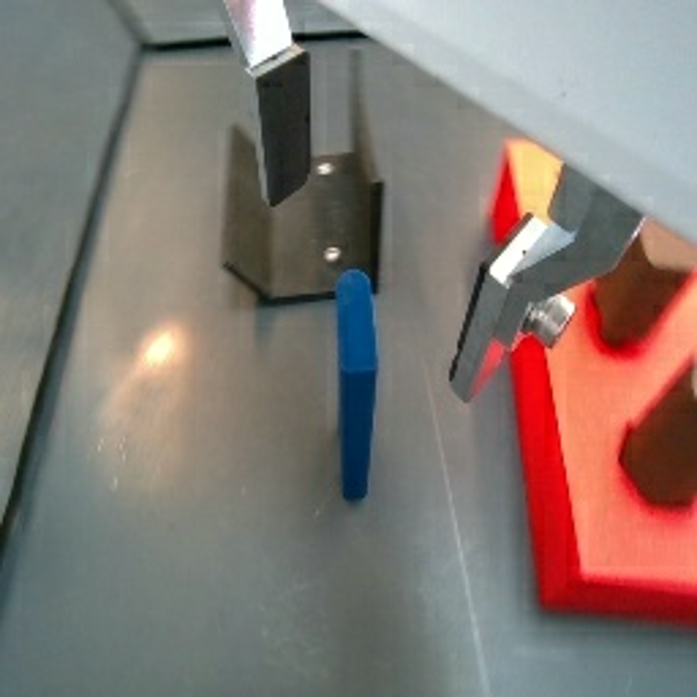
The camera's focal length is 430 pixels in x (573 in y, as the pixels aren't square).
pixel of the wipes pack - no wipes pack in view
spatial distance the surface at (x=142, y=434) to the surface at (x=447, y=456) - 18.8 cm
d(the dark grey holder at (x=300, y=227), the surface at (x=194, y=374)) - 11.8 cm
